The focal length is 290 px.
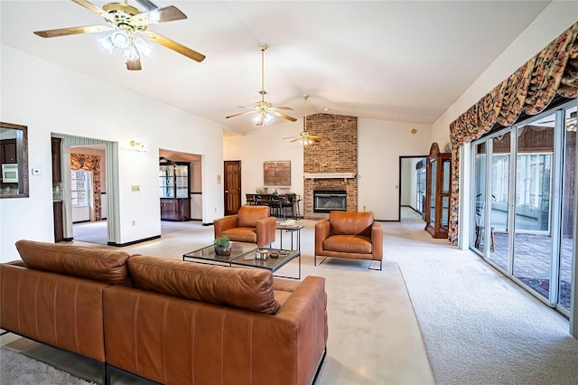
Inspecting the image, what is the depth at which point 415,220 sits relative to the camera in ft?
31.0

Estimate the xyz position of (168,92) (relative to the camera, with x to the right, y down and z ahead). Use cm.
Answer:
(-248, -205, 601)

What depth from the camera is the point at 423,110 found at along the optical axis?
6.96 meters

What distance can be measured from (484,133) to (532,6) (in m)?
2.08

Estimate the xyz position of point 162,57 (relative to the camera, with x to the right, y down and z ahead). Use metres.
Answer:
(-1.96, -2.08, 4.51)

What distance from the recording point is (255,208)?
5637 mm

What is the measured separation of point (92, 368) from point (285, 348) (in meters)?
1.60

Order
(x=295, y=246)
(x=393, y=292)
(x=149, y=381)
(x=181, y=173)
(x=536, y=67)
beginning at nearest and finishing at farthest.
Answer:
(x=149, y=381) → (x=536, y=67) → (x=393, y=292) → (x=295, y=246) → (x=181, y=173)

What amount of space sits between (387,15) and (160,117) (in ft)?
17.2

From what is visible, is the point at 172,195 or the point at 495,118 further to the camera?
the point at 172,195

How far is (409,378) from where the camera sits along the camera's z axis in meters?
1.92

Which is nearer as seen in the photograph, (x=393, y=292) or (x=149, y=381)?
(x=149, y=381)

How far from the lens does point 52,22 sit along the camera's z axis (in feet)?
11.1

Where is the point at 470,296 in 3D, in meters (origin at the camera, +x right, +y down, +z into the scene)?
(2.03, 1.17, 3.27)

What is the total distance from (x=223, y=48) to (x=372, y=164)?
6.26m

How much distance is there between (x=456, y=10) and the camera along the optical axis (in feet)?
9.00

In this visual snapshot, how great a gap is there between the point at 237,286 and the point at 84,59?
4685mm

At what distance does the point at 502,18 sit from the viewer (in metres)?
2.83

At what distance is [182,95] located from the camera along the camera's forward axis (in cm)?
626

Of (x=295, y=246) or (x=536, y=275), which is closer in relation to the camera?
(x=536, y=275)

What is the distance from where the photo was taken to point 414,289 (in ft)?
11.4

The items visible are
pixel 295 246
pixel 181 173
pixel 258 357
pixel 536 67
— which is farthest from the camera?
pixel 181 173

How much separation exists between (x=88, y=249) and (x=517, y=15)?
4.15m
